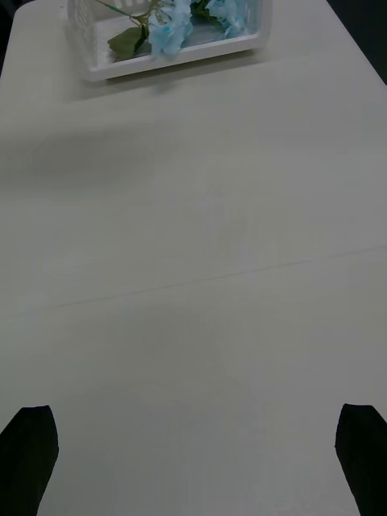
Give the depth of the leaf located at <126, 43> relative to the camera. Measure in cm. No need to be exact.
About 63 cm
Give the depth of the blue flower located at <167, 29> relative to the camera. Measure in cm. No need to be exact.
About 57 cm
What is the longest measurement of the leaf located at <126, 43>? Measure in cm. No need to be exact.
About 7 cm
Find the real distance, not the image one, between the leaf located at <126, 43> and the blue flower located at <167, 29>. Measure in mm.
About 106 mm
